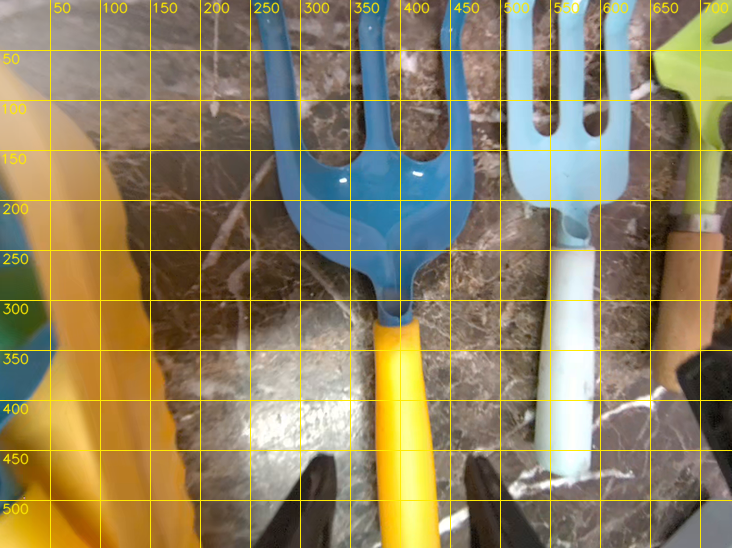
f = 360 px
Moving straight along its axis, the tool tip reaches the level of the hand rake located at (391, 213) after sixty-two millimetres.
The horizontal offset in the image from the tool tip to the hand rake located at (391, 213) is three millimetres to the left.
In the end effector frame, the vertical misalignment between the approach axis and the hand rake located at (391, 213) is forty-seven millimetres up.
